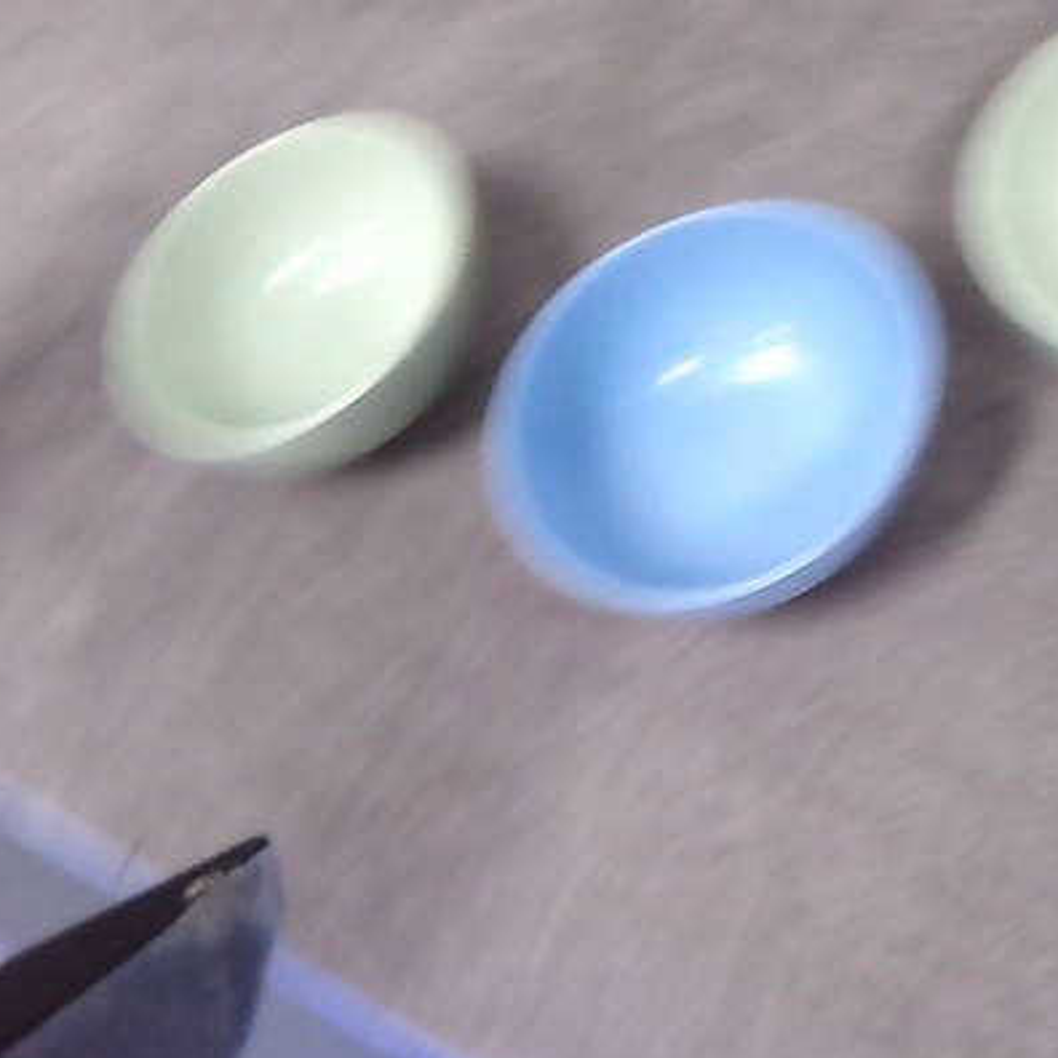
The width across the blue bowl located at [712, 420] works out to 13.9 centimetres.
The top bowl located at [289, 321] sits 48.0 centimetres from the camera.
The Euclidean distance from the blue bowl located at [712, 420] to the top bowl located at [289, 321] measures 18.7 centimetres.
